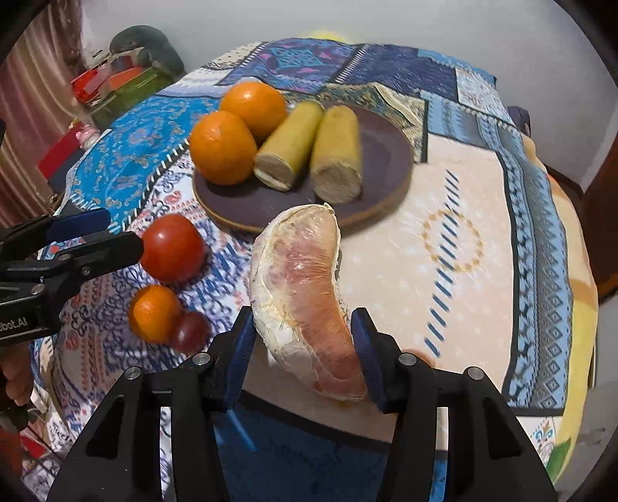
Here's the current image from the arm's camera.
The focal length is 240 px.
Pushing the dark plate at (382, 153) to the peeled pink pomelo segment moves it, in depth from the camera, closer
Along the image's vertical axis, the peeled pink pomelo segment is displaced from the dark plate at (382, 153) in this direction: down.
